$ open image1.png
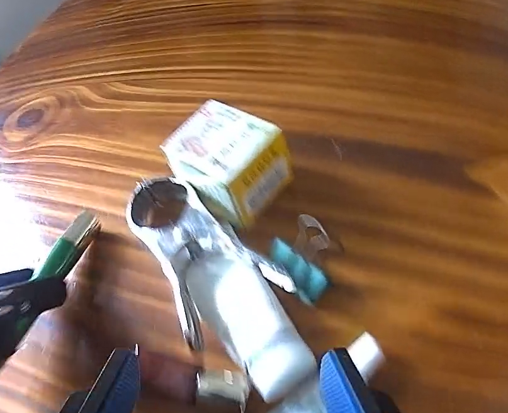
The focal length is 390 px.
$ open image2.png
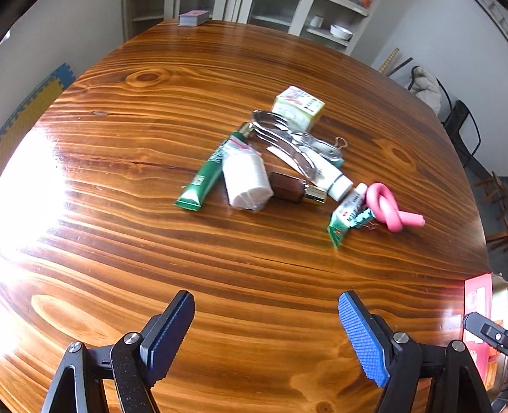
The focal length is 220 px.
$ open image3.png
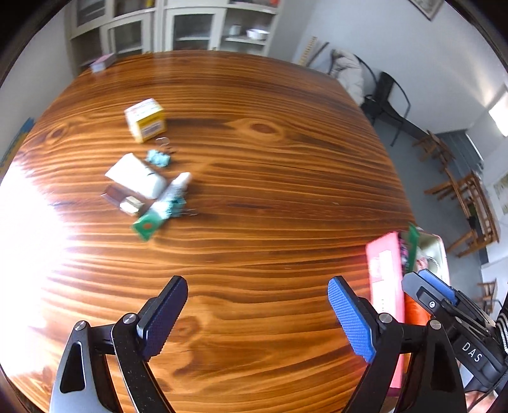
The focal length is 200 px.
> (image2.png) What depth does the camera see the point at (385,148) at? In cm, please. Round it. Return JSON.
{"answer_cm": 30}
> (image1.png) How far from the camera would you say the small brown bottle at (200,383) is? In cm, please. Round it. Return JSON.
{"answer_cm": 16}
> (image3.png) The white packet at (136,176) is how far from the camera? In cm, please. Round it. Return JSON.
{"answer_cm": 20}
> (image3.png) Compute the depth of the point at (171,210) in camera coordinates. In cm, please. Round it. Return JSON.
{"answer_cm": 20}
